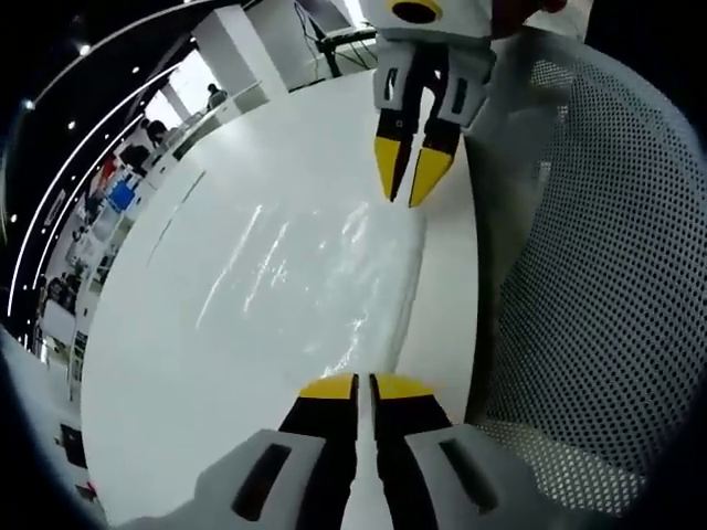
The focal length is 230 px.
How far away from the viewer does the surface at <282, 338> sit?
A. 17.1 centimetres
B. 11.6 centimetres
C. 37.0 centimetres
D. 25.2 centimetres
A

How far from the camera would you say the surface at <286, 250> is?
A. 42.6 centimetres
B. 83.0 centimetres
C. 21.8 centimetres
C

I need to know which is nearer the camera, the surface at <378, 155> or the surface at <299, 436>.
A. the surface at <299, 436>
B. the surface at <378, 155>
A

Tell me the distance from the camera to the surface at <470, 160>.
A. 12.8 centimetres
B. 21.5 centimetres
B

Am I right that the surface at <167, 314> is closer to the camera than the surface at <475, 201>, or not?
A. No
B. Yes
A

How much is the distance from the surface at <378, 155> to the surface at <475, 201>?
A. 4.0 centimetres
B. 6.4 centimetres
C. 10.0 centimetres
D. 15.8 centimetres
C

